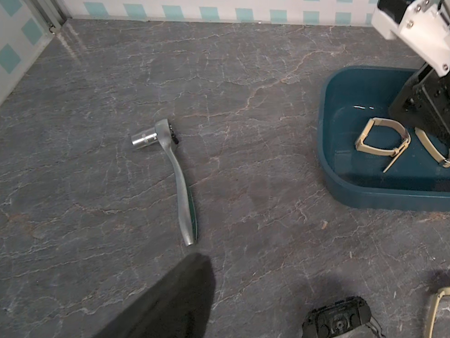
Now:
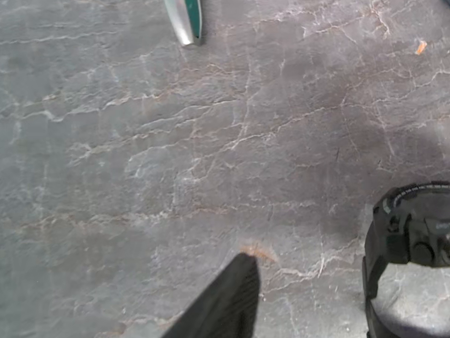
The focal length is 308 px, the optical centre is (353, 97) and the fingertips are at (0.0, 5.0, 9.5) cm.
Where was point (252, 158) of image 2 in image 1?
[226, 313]
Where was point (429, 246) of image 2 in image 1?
[327, 326]
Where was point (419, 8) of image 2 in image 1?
[322, 203]
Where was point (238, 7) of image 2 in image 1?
[219, 217]
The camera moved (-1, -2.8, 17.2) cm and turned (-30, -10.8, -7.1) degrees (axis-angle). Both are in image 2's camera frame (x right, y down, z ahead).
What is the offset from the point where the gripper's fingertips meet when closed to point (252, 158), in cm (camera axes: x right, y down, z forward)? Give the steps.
Match in image 1: (226, 313)
Lens distortion: small, but non-square pixels can throw off triangulation
Depth ≈ 16.8 cm
Right of the camera ≈ -5.6 cm
Down from the camera ≈ 3.1 cm
Offset = (right, down, depth) - fingertips = (-5.6, 3.1, 16.8) - (0.0, 5.0, 9.5) = (-5.6, -1.9, 7.3) cm
Between the fingers? no
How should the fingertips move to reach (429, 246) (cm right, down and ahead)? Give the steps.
Match in image 1: (327, 326)
Lens distortion: small, but non-square pixels can throw off triangulation
Depth ≈ 11.5 cm
Right of the camera ≈ 2.8 cm
Down from the camera ≈ 5.2 cm
Offset = (right, down, depth) - fingertips = (2.8, 5.2, 11.5) - (0.0, 5.0, 9.5) = (2.8, 0.2, 2.0) cm
Between the fingers? no
